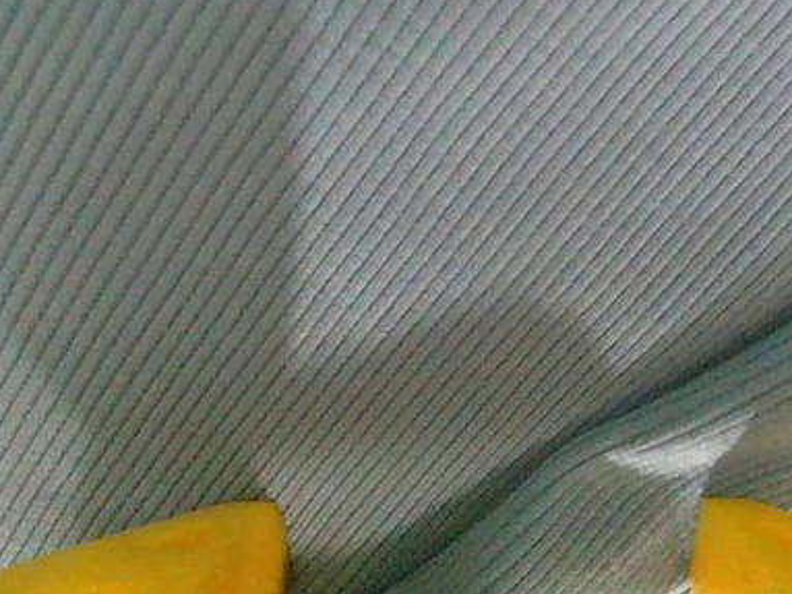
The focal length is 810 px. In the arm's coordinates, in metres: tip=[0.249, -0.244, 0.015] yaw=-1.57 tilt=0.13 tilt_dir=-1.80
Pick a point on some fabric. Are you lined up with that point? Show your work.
Fabric: pixel (414, 143)
Going straight down, the gripper lands at: (484, 544)
Gap right in the image ≈ -0.006 m
Gap up in the image ≈ 0.049 m
Image right, in the arm's axes = (cos(yaw), sin(yaw)) = (cos(-1.57), sin(-1.57)) = (0.001, -1.000)
Image up, in the arm's axes = (-sin(yaw), cos(yaw)) = (1.000, 0.001)
Move = gap right × image right + gap up × image up = -0.006 × (0.001, -1.000) + 0.049 × (1.000, 0.001) = (0.049, 0.006) m
Goal = tip + move = (0.249, -0.244) + (0.049, 0.006) = (0.298, -0.238) m
Length of the move = √(0.049² + 0.006²) = 0.049 m
Lined up (within 0.02 m)? 0.049 ≥ 0.02, so no
